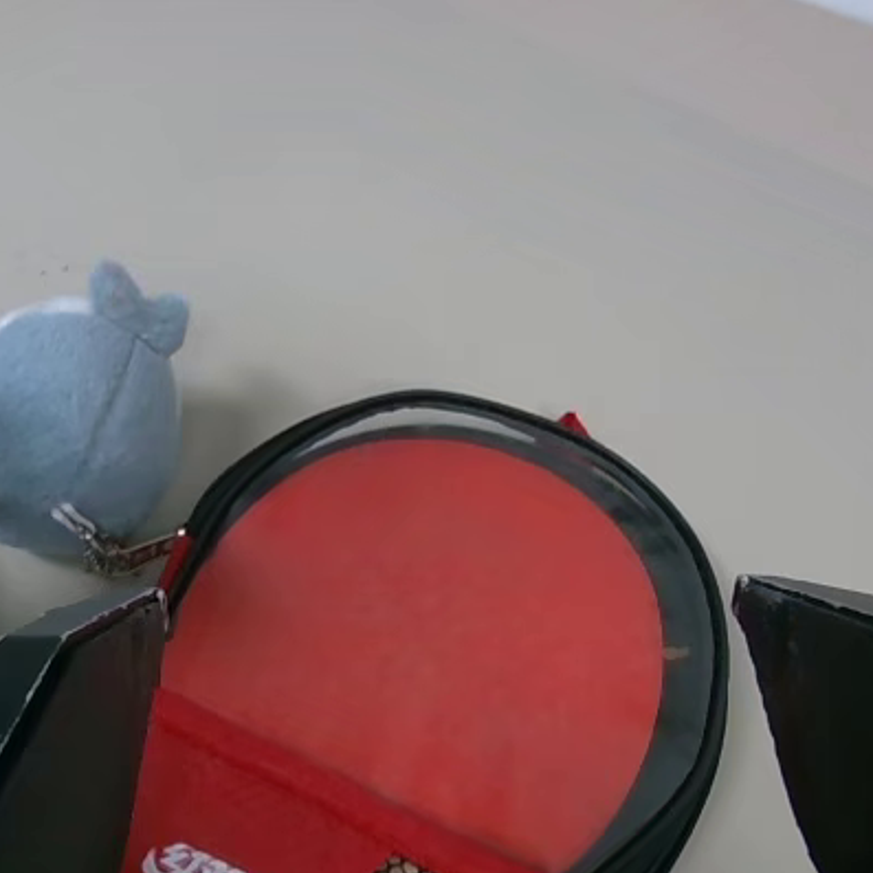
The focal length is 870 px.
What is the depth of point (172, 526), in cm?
28.3
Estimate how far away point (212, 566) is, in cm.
27.1
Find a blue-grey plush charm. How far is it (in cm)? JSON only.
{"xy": [67, 392], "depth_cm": 24.9}
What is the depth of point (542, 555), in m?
0.28
